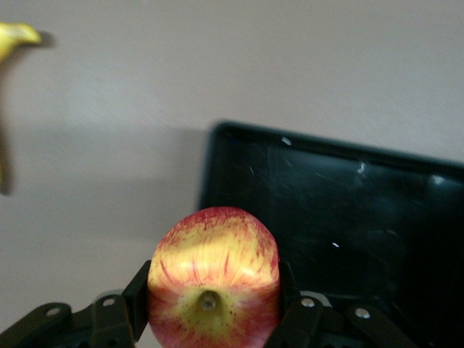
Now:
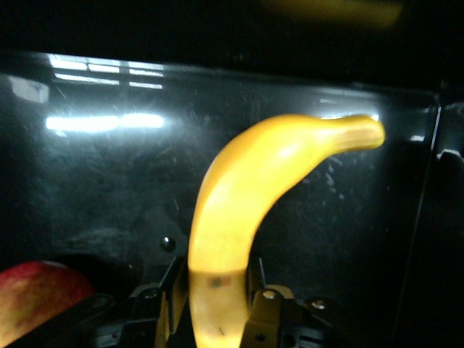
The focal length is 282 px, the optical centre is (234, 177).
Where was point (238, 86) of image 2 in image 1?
[387, 171]
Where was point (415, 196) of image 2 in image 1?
out of view
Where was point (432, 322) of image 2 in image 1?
out of view
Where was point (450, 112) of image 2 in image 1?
out of view
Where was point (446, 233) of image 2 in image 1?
out of view
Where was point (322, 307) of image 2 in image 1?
on the gripper
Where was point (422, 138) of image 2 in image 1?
out of view
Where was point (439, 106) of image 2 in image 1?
out of view
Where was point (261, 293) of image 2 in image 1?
on the gripper
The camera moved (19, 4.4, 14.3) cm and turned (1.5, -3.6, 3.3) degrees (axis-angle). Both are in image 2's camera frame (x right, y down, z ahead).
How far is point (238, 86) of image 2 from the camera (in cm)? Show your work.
Match in image 1: (387, 171)
Lens distortion: small
Without the rotation = (387, 171) rotated by (-1.5, 3.6, -3.3) degrees = (410, 169)
Parallax in x = 410 - 238 = 172 px
Pixels from centre = 410 - 234 = 176 px
Depth = (focal length * move right - pixels from centre * move ahead) / parallax = (282 * 19 - 176 * 14.3) / 172 = (5358 - 2516.8) / 172 = 2841.2 / 172 = 16.5 cm
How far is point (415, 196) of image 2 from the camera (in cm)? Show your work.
Match in image 1: out of view, so can't triangulate
Estimated depth: about 16.4 cm
